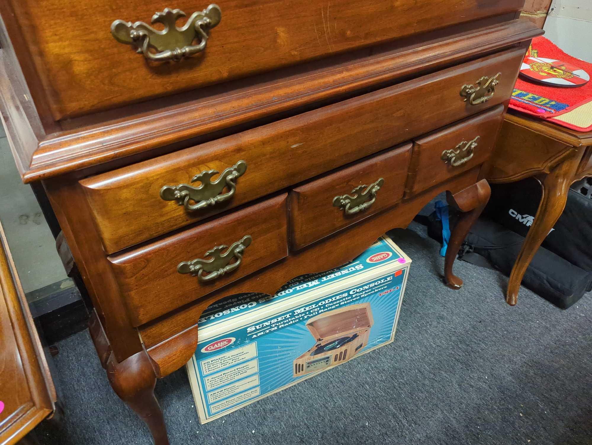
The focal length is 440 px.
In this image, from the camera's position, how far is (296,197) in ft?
2.28

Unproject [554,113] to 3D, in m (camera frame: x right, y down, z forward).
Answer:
(0.60, -0.25, 1.01)

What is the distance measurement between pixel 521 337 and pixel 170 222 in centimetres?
105

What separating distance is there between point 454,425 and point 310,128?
0.78 meters

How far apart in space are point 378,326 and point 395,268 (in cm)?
20

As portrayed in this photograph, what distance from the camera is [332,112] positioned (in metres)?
0.65

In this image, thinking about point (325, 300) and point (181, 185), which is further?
point (325, 300)

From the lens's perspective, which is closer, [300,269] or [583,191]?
[300,269]

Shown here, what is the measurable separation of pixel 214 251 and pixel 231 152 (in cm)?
15

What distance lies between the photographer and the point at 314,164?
0.68 m

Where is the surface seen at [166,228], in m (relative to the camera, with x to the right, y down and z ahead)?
(-0.17, 0.01, 0.58)

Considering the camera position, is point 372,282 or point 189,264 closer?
point 189,264

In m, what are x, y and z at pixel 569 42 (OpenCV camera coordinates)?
(0.93, -0.61, 1.48)

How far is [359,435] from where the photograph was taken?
0.98 meters

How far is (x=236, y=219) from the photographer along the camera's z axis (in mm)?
643

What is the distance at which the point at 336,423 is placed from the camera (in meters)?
1.01

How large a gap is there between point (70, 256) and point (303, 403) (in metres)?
0.63

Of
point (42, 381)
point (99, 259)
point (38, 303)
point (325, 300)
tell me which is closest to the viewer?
point (42, 381)

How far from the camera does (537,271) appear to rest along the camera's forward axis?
1.30 meters

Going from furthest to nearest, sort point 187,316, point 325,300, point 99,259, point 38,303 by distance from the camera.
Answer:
point 38,303
point 325,300
point 187,316
point 99,259

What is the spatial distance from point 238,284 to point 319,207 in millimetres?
190

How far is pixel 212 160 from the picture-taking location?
1.86 ft

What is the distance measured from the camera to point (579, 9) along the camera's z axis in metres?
1.41
